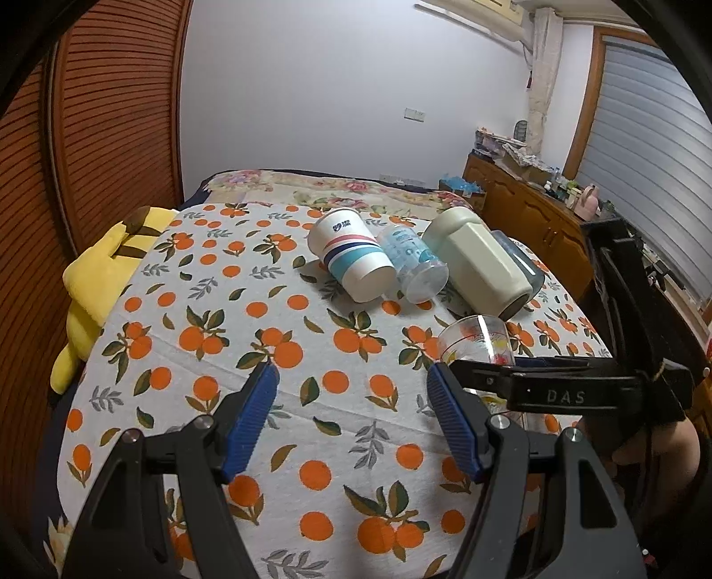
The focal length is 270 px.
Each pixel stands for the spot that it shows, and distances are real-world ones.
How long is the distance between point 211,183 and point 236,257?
1.046 metres

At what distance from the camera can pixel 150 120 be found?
0.627m

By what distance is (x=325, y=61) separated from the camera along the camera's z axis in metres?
1.430

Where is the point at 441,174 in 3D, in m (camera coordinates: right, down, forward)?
(0.783, -1.093, 2.200)

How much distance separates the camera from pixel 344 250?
261 mm

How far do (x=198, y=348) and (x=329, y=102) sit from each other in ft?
6.845

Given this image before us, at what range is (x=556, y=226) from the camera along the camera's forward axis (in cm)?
125.3

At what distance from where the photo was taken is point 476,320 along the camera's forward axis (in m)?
0.198

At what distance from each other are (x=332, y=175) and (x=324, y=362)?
4.573ft

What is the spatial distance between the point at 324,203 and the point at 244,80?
1391 millimetres

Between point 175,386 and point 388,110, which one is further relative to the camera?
point 388,110

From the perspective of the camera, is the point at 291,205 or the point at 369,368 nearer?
the point at 369,368

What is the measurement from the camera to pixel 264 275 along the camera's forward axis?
286mm

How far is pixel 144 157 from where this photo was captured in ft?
2.182

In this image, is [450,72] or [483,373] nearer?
[483,373]

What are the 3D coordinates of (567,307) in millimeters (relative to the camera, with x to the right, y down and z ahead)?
(371, 19, 370)

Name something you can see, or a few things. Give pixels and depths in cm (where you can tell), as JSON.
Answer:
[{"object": "orange-print cloth", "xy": [223, 312], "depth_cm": 23.6}, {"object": "yellow plush toy", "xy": [103, 276]}, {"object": "wooden cabinet", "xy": [530, 214], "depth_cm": 145.7}]

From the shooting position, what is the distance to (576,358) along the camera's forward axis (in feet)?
0.524
